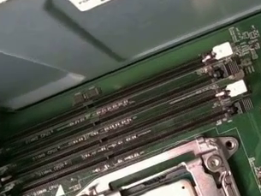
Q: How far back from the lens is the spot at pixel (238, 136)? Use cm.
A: roughly 19 cm
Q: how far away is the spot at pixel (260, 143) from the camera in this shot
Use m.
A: roughly 0.18 m
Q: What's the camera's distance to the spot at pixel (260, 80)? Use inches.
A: roughly 7 in
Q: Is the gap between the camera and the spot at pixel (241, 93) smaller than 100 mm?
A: no
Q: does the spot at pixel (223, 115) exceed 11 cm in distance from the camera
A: yes
